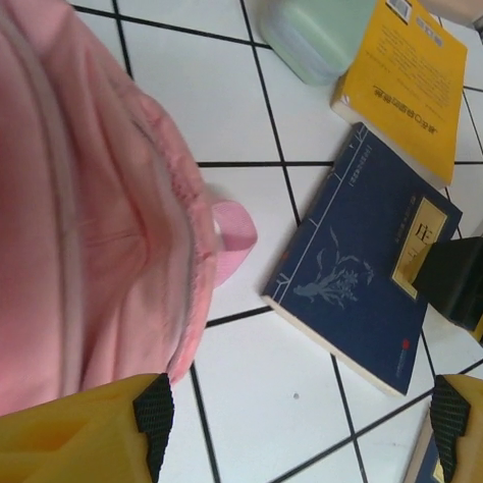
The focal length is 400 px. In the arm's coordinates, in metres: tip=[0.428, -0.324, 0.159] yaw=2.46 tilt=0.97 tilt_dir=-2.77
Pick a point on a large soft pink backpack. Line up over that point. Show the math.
Large soft pink backpack: at (99, 264)
Going straight down, the gripper lands at: (133, 390)
Error right in the picture ≈ -0.033 m
Error up in the picture ≈ 0.049 m
Picture right, in the arm's axes = (cos(yaw), sin(yaw)) = (cos(2.46), sin(2.46)) = (-0.777, 0.630)
Picture up, in the arm's axes = (-sin(yaw), cos(yaw)) = (-0.630, -0.777)
Move = error right * picture right + error up * picture up = -0.033 * (-0.777, 0.630) + 0.049 * (-0.630, -0.777) = (-0.005, -0.059) m
Goal = tip + move = (0.428, -0.324) + (-0.005, -0.059) = (0.423, -0.383) m
Distance to move = sqrt((-0.005)^2 + (-0.059)^2) = 0.059 m
Lined up to begin with (within 0.02 m)? 0.059 >= 0.02, so no
